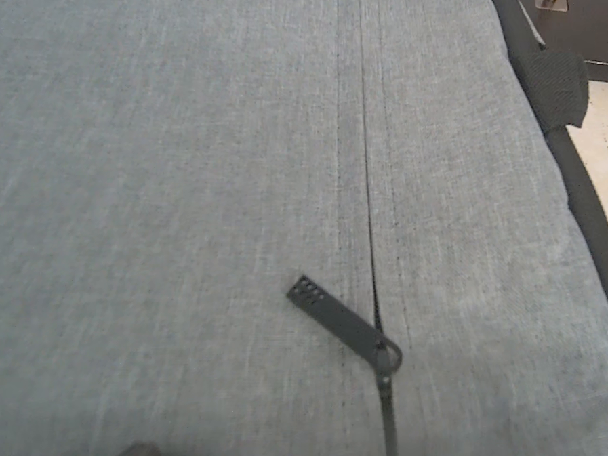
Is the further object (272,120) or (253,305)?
(272,120)

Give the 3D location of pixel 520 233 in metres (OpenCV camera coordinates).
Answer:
(0.060, 0.001, 0.120)

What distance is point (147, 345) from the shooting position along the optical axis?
11.4 cm

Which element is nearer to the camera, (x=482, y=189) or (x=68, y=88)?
(x=482, y=189)

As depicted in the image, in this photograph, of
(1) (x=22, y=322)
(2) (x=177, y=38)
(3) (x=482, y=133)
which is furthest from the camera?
(2) (x=177, y=38)

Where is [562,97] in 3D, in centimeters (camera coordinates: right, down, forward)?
(9.1, -4.3, 14.6)

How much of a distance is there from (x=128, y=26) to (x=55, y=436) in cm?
11.7

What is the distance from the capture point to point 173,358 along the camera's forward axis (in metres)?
0.113

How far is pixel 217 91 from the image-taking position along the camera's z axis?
0.477 ft

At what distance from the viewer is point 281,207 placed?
125mm

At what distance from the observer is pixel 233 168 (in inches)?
5.12

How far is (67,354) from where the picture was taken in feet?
0.374

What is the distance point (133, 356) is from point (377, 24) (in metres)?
0.129

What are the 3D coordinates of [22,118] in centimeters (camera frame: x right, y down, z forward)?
(-7.9, -3.0, 14.0)

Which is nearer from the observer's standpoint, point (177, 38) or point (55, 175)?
point (55, 175)

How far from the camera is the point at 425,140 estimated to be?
13.3cm

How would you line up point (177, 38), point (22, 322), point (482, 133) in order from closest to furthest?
point (22, 322) < point (482, 133) < point (177, 38)

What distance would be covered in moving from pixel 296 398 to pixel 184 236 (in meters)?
0.048

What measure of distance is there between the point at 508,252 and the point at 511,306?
0.54 inches

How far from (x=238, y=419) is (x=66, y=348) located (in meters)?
0.042

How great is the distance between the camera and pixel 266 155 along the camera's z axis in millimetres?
130

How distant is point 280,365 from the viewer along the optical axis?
0.363ft

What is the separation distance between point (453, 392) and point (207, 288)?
64 millimetres
